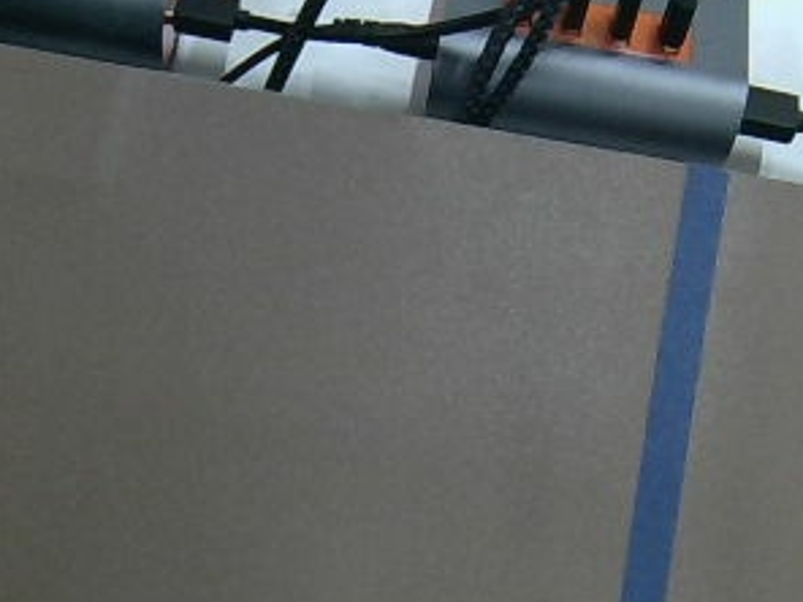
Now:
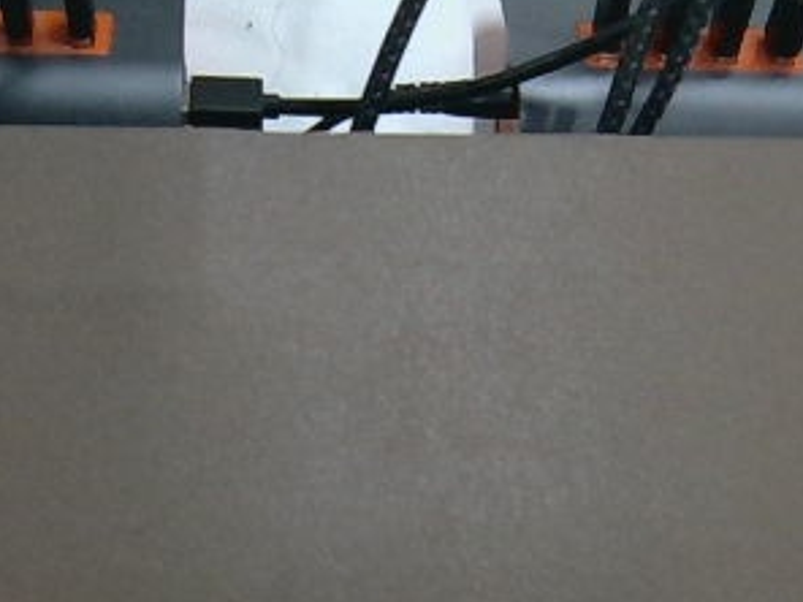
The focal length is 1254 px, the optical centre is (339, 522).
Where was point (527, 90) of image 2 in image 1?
[445, 42]
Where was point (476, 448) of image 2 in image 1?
[263, 335]
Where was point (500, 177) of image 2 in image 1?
[331, 138]
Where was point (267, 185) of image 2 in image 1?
[159, 117]
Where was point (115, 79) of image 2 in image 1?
out of view
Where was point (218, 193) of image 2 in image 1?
[123, 118]
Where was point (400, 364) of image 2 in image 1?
[224, 266]
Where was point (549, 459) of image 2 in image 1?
[313, 352]
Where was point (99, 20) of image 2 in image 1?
out of view
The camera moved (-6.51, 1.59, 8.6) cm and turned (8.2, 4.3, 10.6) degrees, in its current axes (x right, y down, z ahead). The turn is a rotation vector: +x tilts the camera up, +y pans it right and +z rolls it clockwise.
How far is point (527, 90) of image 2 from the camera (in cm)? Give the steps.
Match in image 1: (445, 42)
Lens distortion: small
Corrected for the turn = (445, 42) rotated by (-8.2, -4.3, -10.6) degrees = (279, 236)
Disparity in x = 279 - 527 = -248 px
Pixels from centre = 279 - 339 = -60 px
Depth = (focal length * move right - pixels from centre * move ahead) / disparity = (1254 * (-6.51) - (-60) * 8.6) / (-248) = (-8163.54 - (-516)) / (-248) = -7647.54 / (-248) = 30.8 cm
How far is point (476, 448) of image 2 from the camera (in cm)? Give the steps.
Match in image 1: (263, 335)
Lens distortion: small
Corrected for the turn = (263, 335) rotated by (-8.2, -4.3, -10.6) degrees = (153, 540)
Disparity in x = 153 - 476 = -323 px
Pixels from centre = 153 - 339 = -186 px
Depth = (focal length * move right - pixels from centre * move ahead) / disparity = (1254 * (-6.51) - (-186) * 8.6) / (-323) = (-8163.54 - (-1599.6)) / (-323) = -6563.94 / (-323) = 20.3 cm
